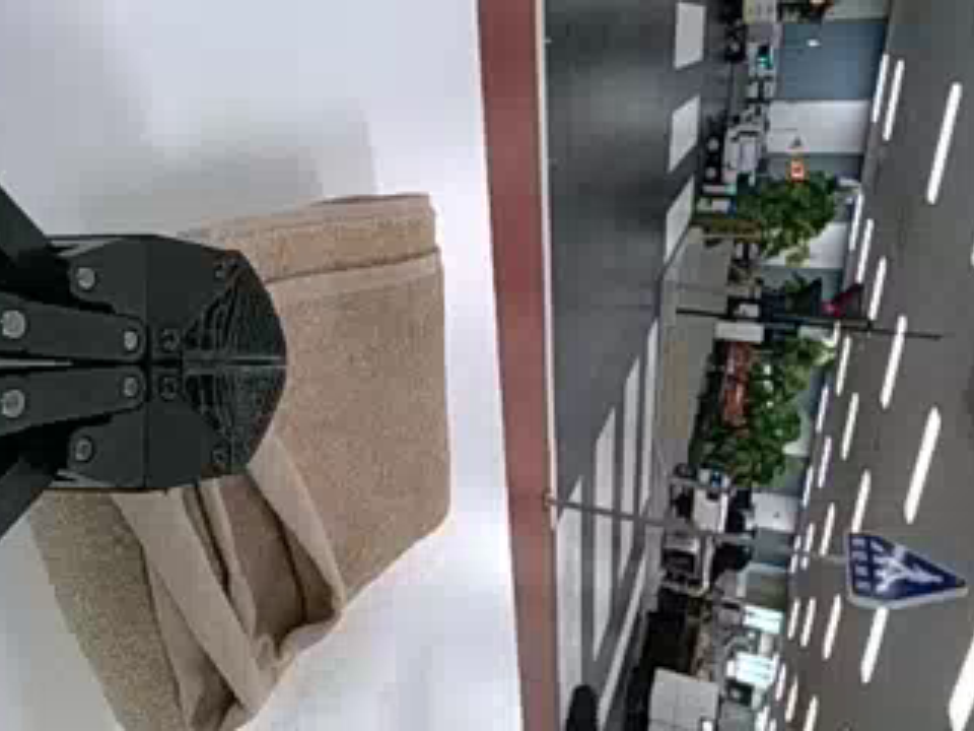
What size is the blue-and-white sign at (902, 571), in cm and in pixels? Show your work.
Real size ~ 44.8 cm
Endpoints: (847, 571), (948, 571)
Size in the image = 948 - 847 = 101 px
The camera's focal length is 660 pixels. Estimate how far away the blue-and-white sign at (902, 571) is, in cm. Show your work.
Depth = focal length * real size / size in the image = 660 * 44.8 / 101 = 292.8 cm
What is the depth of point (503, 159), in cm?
277.5
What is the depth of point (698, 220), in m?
8.722
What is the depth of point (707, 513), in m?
8.487
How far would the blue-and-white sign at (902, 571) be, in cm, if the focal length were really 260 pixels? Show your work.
Depth = focal length * real size / size in the image = 260 * 44.8 / 101 = 115.3 cm
